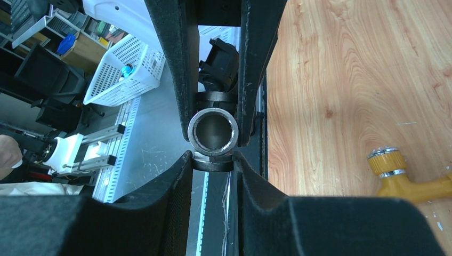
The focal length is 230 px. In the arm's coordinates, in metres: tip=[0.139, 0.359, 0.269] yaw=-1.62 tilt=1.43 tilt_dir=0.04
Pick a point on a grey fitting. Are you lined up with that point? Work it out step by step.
Grey fitting: at (212, 125)
Where the gripper would land, going straight down: (316, 215)
Offset right in the image ≈ 0.017 m, ignoring height (the point only appears left of the landing spot because of the viewpoint)
Offset up in the image ≈ 0.004 m
Image right, in the arm's axes = (cos(yaw), sin(yaw)) = (cos(-1.62), sin(-1.62)) = (-0.049, -0.999)
Image up, in the arm's axes = (-sin(yaw), cos(yaw)) = (0.999, -0.049)
Move = offset right × image right + offset up × image up = 0.017 × (-0.049, -0.999) + 0.004 × (0.999, -0.049) = (0.003, -0.017) m
Target = tip + move = (0.139, 0.359) + (0.003, -0.017) = (0.142, 0.342) m
Distance to move = √(0.003² + (-0.017)²) = 0.017 m
Lined up (within 0.02 m)? 0.017 < 0.02, so yes
